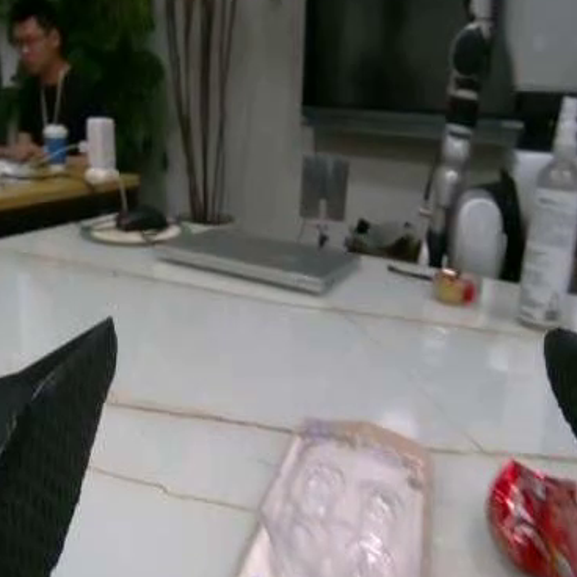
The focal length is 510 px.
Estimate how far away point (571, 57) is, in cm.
84.4
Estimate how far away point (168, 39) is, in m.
2.80
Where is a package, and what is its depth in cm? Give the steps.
Pixel: (336, 563)
Edge pixels: (261, 511), (427, 564)
Size in pixels = √((427 − 261)² + (564 − 511)²) = 174 px
Real size ≈ 10.9 cm
Depth = focal length × real size ÷ size in pixels = 510 × 10.9 ÷ 174 = 31.9 cm
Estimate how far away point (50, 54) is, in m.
2.32
